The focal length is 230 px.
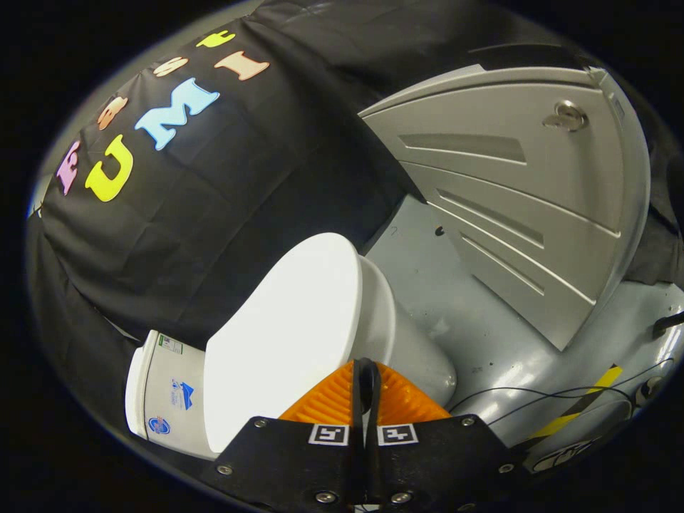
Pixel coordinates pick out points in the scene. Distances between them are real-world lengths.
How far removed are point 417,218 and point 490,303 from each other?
1.897ft

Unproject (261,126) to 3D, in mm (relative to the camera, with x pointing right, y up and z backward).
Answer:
(-361, 629, -801)

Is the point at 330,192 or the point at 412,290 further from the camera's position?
the point at 330,192

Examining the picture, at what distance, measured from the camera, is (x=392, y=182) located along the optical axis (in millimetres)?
1162

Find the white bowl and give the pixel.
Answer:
(416, 350)

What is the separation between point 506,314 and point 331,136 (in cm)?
104.3

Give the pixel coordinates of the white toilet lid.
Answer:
[285, 335]

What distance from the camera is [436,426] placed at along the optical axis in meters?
0.057

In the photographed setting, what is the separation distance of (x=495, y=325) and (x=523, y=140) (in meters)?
0.528

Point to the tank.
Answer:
[167, 387]

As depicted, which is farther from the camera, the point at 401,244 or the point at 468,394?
the point at 401,244

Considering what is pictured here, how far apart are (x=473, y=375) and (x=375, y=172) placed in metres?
1.073

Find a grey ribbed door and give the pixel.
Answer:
(520, 192)

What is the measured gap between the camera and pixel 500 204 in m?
0.209

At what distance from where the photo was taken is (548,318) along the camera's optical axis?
262 mm

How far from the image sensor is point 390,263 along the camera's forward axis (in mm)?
895

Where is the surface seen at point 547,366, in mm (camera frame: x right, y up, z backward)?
(435, -273, -296)

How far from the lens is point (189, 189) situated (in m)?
0.783

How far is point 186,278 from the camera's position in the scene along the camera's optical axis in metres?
0.878

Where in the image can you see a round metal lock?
(568, 116)

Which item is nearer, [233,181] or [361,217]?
[233,181]

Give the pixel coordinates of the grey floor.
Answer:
(512,335)

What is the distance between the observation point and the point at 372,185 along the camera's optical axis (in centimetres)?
111.9
